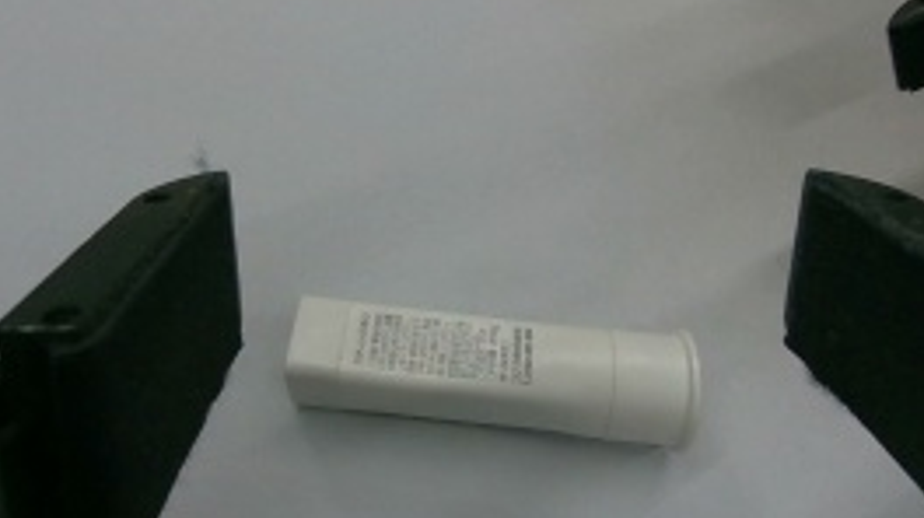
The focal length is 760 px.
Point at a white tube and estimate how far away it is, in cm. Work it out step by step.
Pixel: (596, 383)
Edges: (288, 352), (699, 392)
Size in the image = √((699 − 288)² + (392 − 352)²) = 413 px
Physical size ≈ 8.8 cm
Depth = focal length × physical size ÷ size in the image = 760 × 8.8 ÷ 413 = 16.2 cm
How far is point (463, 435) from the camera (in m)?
0.174
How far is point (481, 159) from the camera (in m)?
0.225
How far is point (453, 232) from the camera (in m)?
0.208
